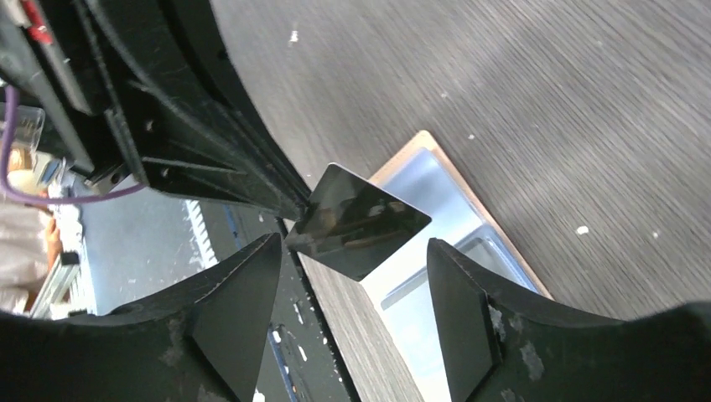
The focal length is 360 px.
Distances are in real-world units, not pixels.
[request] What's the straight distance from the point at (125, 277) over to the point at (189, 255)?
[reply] 19.3 cm.
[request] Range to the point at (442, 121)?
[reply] 23.5 cm.
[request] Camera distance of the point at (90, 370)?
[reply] 5.0 cm.
